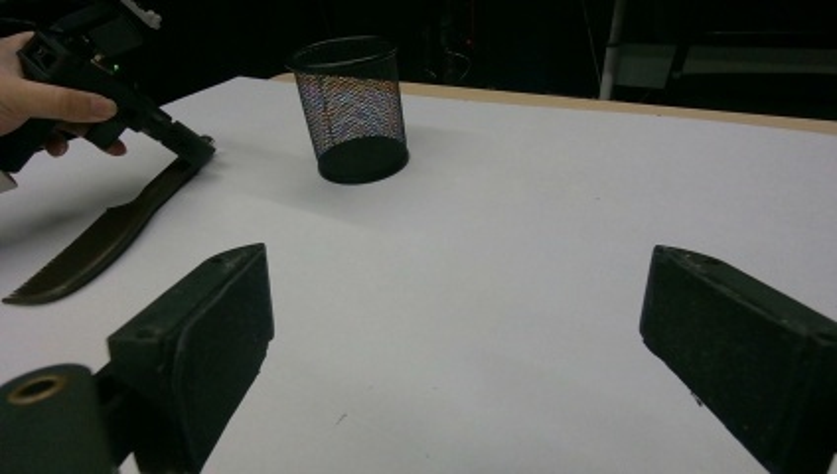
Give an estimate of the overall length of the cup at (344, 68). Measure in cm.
About 12.7 cm.
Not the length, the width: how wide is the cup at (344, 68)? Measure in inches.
Probably around 2.9 in.
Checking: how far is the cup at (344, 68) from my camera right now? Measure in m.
That's 0.301 m.
